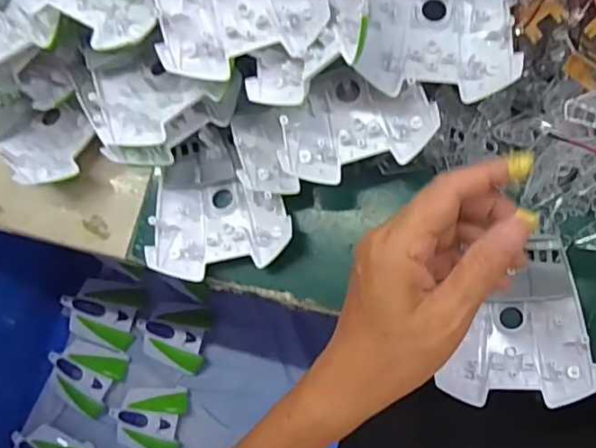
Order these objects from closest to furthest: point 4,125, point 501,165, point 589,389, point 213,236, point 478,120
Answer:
point 501,165 < point 589,389 < point 478,120 < point 213,236 < point 4,125

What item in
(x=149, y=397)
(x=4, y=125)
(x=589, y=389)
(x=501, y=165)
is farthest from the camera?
(x=149, y=397)

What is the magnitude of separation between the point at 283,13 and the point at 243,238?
151mm

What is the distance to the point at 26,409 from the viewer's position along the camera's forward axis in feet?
2.862

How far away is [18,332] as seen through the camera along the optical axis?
84.5 centimetres

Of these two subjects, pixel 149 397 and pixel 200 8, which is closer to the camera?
pixel 200 8

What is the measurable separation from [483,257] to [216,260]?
21.2 cm

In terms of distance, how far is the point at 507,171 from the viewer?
260 mm

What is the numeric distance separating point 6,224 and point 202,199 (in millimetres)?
155

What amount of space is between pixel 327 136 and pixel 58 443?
69.3 centimetres

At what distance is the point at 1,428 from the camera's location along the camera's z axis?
837mm

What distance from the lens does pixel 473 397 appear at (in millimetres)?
349

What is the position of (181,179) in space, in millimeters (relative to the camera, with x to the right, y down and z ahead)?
(-81, -31, 430)

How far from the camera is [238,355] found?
0.818 m

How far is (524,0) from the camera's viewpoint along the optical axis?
0.337 meters

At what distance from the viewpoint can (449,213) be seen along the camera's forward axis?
0.850 feet

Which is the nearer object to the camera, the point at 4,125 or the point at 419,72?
the point at 419,72

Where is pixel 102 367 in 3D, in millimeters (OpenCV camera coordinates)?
(-291, 221, 898)

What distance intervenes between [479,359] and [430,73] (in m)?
0.187

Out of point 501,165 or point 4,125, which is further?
point 4,125

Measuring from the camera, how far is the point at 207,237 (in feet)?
1.360

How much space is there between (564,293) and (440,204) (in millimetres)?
156

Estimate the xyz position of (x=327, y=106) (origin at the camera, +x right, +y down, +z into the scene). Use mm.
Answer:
(22, -76, 378)
